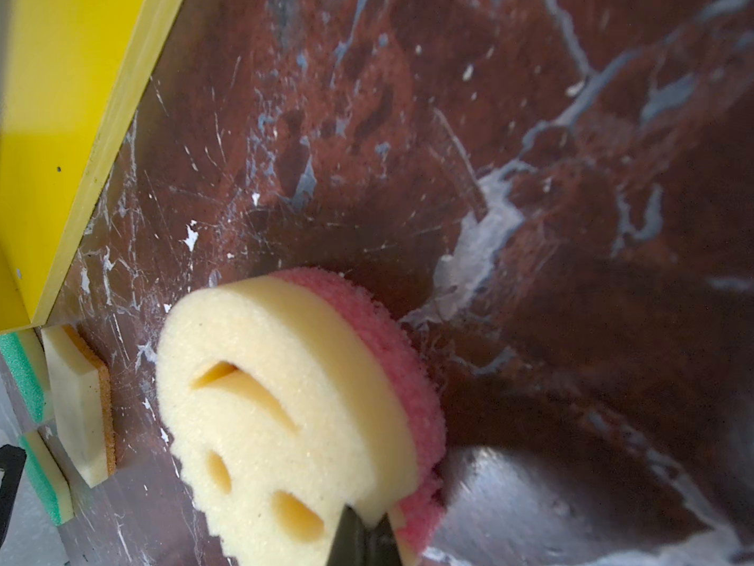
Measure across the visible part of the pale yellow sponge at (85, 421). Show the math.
Physical size ≈ 12.9 cm
Opposite edges: (70, 326), (95, 484)
Size in pixels = √((95 - 70)² + (484 - 326)²) = 160 px
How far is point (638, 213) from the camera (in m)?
0.071
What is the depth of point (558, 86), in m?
0.075
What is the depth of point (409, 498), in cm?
9.4
